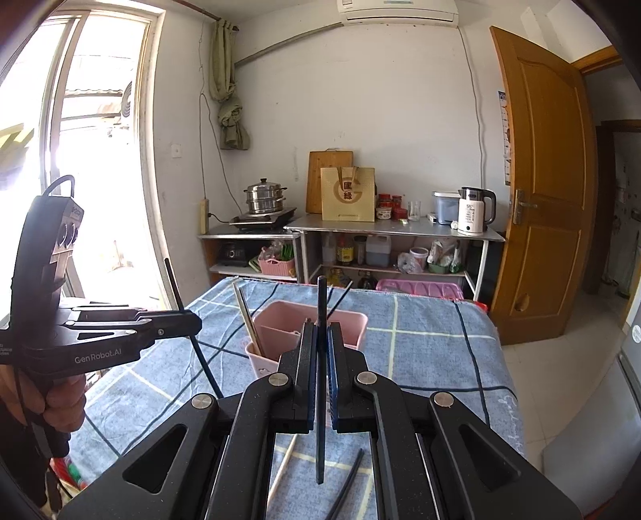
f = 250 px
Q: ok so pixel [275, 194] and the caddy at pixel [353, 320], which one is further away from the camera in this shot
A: pixel [275, 194]
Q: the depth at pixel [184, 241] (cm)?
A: 141.5
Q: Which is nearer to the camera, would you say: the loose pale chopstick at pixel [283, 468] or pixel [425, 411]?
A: pixel [425, 411]
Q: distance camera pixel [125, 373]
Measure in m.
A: 0.364
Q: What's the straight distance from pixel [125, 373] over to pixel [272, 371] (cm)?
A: 36.2
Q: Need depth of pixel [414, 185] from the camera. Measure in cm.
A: 146.6
